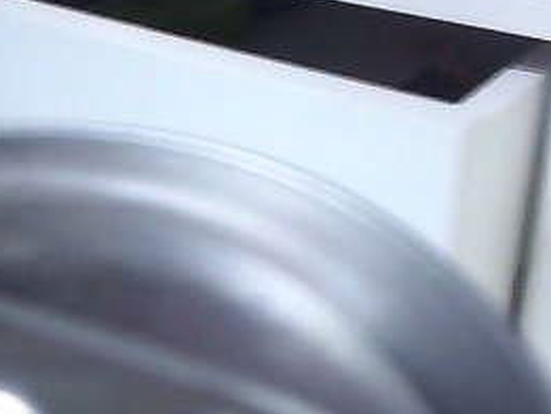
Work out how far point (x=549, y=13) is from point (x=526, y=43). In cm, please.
2.9 cm
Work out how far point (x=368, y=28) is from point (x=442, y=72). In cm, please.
5.8 cm
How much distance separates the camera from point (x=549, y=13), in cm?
41.4 cm
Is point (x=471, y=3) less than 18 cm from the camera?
No
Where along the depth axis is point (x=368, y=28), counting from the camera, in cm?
53.1 cm
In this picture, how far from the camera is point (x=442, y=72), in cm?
49.3 cm
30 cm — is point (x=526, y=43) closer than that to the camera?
No
